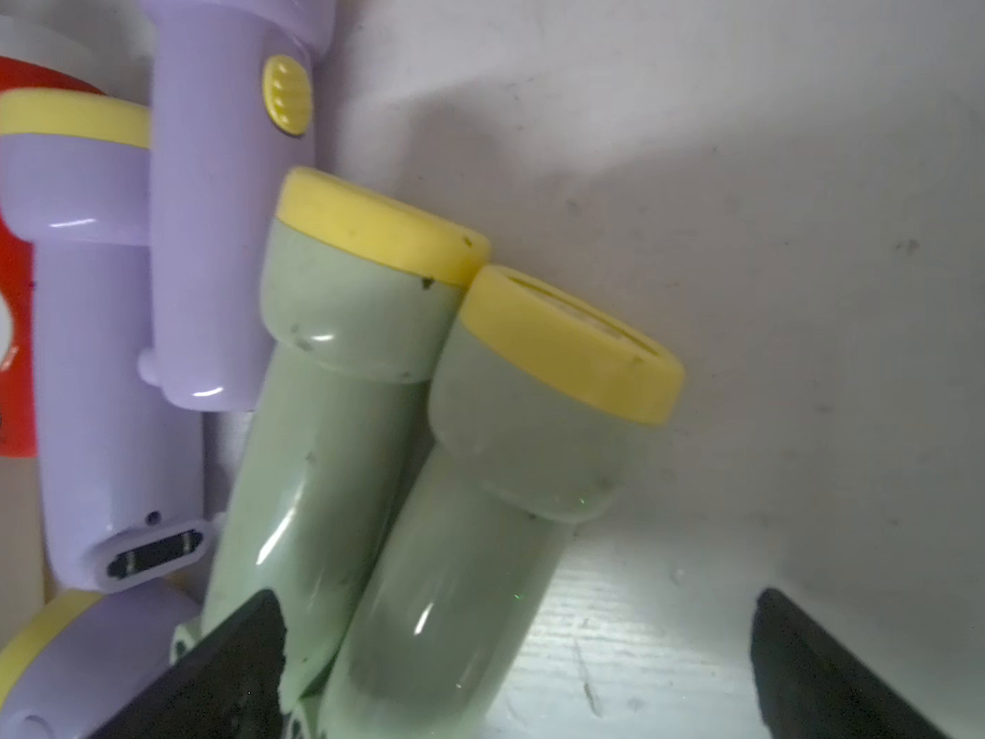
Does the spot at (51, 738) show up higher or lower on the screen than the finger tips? lower
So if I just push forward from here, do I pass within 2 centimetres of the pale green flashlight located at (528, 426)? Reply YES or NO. NO
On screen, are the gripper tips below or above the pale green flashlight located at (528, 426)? below
